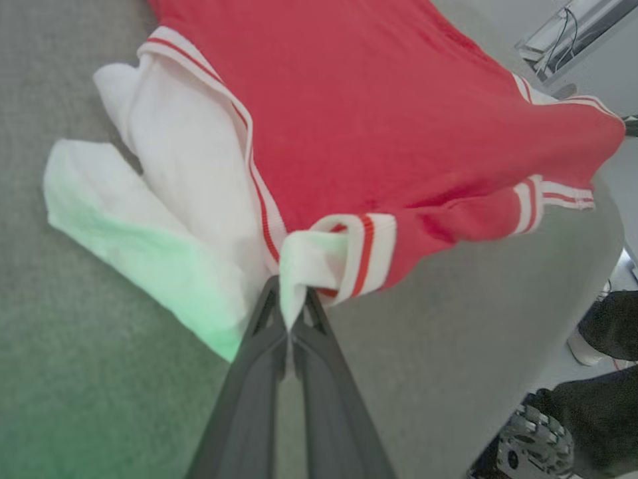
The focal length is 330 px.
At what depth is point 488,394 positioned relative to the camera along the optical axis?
19.3cm

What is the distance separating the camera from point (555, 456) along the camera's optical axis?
483 millimetres

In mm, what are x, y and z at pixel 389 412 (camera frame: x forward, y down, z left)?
(158, 82, -33)

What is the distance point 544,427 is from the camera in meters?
0.488

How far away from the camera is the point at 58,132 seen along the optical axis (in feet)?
0.401

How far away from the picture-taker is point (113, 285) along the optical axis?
0.113 m

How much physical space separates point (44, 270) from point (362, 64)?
231mm

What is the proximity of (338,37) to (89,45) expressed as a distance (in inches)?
6.57

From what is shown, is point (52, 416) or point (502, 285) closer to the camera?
point (52, 416)

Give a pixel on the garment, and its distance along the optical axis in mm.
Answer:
(375, 100), 226 mm

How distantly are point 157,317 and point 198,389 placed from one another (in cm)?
3.1

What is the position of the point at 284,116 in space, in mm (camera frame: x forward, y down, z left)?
(181, -69, 19)

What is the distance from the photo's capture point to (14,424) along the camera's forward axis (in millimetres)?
89

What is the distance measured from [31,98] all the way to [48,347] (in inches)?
4.03

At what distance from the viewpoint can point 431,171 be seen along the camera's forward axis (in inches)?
8.36

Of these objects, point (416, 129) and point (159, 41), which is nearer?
point (159, 41)

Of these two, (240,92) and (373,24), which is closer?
(240,92)

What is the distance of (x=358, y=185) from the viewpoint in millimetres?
186
